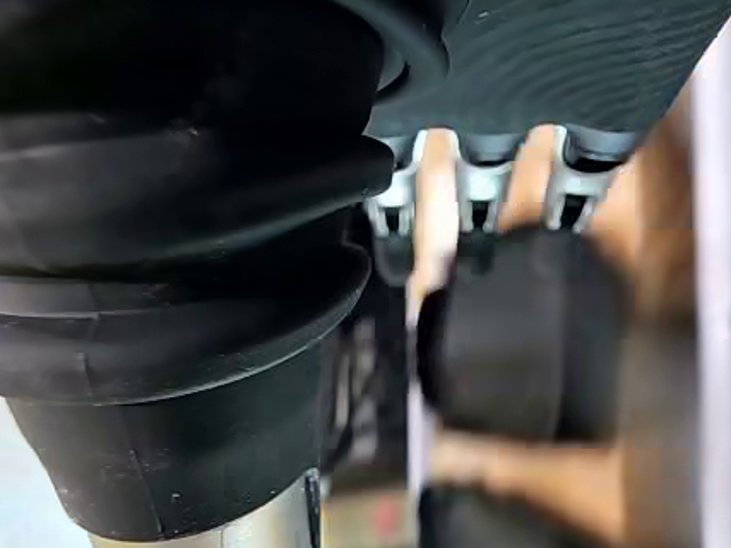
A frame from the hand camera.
| point 562,103 or point 130,399 farther away | point 562,103 |
| 3D distance between point 130,399 and point 360,127 (centimetres) | 5 |
| less depth (point 569,142 vs point 360,127) | point 360,127 |
